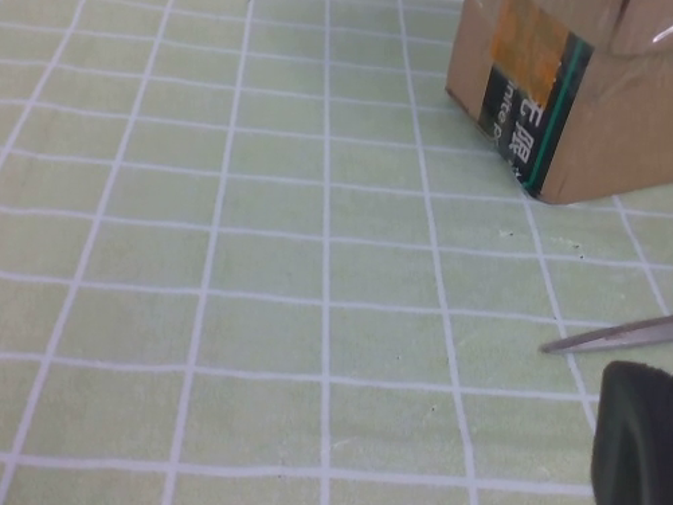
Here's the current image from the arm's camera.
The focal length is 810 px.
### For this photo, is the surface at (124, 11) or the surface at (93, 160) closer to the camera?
The surface at (93, 160)

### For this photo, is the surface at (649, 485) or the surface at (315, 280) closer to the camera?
The surface at (649, 485)

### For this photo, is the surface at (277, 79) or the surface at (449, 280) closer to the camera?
The surface at (449, 280)

